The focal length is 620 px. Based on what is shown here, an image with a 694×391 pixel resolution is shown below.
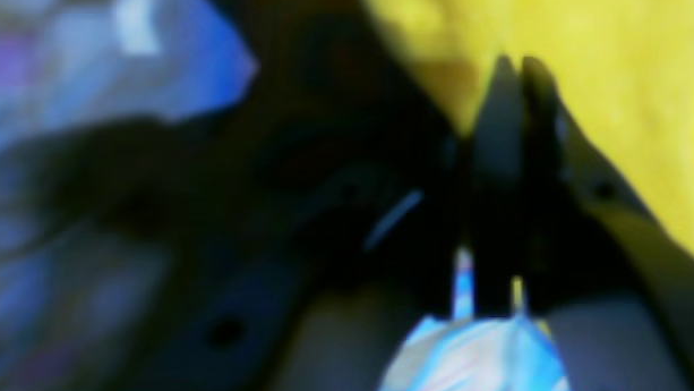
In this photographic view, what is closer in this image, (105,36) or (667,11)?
(105,36)

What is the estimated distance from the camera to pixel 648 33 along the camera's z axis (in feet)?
0.484

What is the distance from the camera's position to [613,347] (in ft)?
0.245

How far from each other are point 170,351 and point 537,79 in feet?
0.230

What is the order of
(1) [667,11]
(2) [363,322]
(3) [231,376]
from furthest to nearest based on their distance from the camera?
(1) [667,11]
(2) [363,322]
(3) [231,376]

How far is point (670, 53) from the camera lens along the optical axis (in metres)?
0.155

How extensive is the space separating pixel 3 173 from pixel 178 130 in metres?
0.021

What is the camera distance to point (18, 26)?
0.280ft

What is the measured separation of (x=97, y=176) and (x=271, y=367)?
0.046 m

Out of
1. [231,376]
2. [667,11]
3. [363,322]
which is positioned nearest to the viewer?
[231,376]

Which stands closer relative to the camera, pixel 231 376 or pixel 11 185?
pixel 231 376

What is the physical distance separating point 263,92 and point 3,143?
3.4 centimetres

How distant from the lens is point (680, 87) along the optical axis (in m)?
0.163

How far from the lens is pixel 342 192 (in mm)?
91

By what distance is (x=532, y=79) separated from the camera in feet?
0.339

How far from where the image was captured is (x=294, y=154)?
0.109 m

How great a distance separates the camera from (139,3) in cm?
9.0

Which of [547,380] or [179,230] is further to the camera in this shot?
[547,380]

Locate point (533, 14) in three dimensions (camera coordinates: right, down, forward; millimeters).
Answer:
(41, -40, 129)

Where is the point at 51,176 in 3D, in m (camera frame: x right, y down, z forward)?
(-0.038, -0.003, 0.094)

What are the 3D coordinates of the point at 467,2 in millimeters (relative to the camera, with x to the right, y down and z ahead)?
(21, -35, 106)

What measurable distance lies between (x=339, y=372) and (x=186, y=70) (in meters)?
0.048
